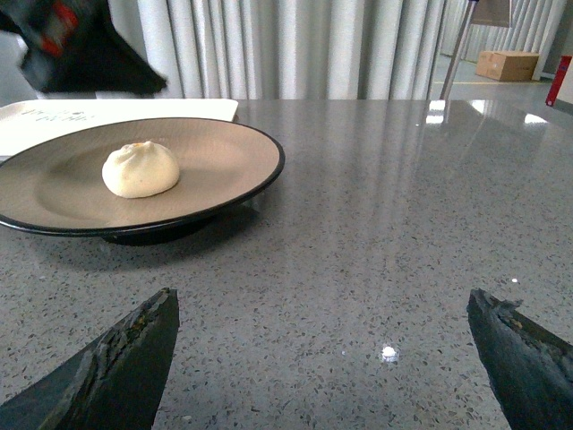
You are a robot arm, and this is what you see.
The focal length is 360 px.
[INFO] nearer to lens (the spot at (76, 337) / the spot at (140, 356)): The spot at (140, 356).
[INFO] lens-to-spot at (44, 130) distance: 50 cm.
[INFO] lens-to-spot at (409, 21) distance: 65 cm.
